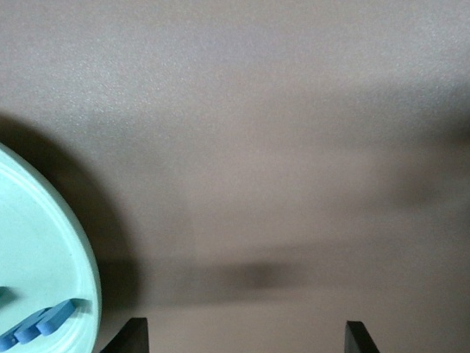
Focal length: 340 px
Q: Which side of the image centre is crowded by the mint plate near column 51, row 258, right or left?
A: left
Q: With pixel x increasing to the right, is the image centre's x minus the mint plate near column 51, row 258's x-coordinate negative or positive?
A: positive
